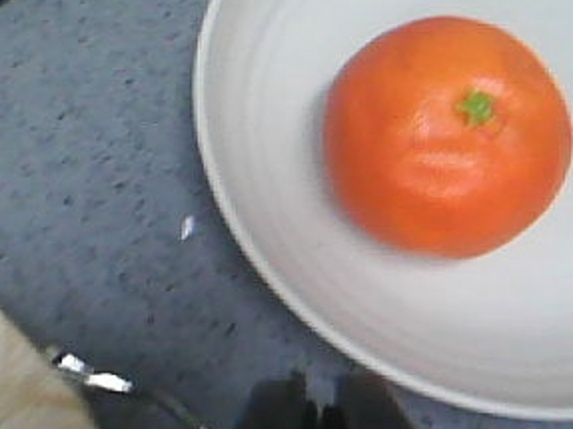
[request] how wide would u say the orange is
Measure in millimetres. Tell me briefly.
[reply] The orange: about 70 mm.
